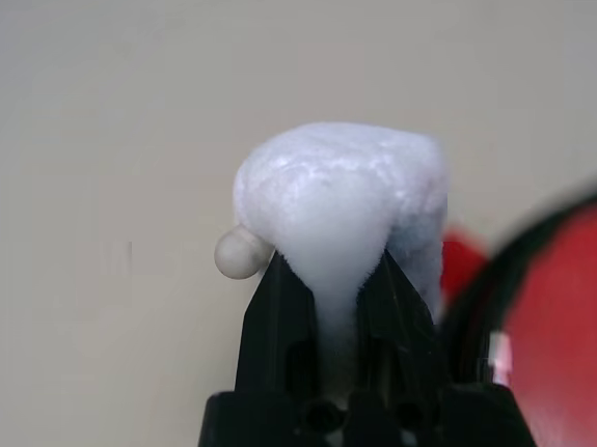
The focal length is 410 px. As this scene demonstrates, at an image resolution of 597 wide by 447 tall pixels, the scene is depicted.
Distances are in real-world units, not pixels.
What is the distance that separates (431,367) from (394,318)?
13 millimetres

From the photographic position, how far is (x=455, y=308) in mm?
151

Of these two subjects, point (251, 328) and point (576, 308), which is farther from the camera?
point (576, 308)

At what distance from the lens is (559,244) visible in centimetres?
15.0

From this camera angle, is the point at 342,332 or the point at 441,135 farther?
the point at 441,135

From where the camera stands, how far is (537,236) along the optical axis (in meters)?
0.155

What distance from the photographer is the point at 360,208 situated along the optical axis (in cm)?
10.0

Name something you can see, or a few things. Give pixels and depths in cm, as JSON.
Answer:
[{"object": "white wad", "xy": [344, 195], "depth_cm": 9.9}]

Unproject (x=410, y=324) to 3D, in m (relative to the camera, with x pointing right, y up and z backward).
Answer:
(0.023, -0.021, -0.084)

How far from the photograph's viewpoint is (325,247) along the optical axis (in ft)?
0.321

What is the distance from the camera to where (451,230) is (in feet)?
0.549

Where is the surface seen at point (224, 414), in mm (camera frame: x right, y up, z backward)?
(-11, -28, -60)

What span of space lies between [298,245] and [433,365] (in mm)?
40

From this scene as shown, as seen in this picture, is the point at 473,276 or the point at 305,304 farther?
the point at 473,276

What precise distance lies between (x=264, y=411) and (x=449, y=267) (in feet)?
0.390

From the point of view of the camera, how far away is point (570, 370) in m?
0.128

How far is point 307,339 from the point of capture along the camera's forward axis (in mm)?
82

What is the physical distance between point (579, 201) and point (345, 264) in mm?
115
